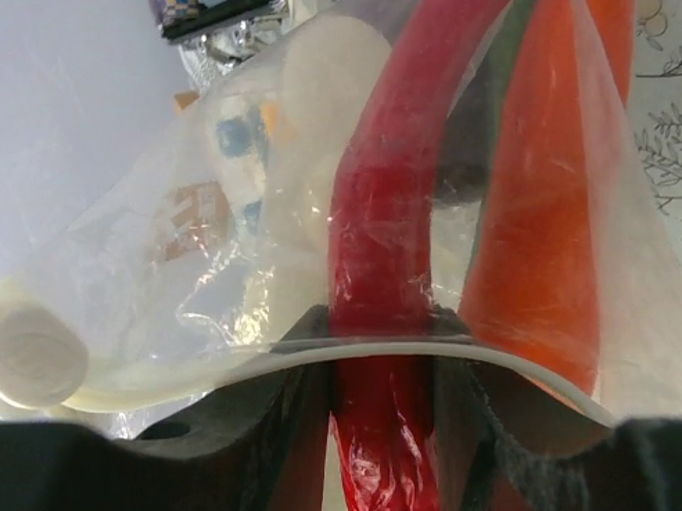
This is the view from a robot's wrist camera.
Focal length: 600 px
Q: What distance along the pointing axis separates the jaws from the red chili at pixel 381,201 (cm)?
A: Approximately 0.5 cm.
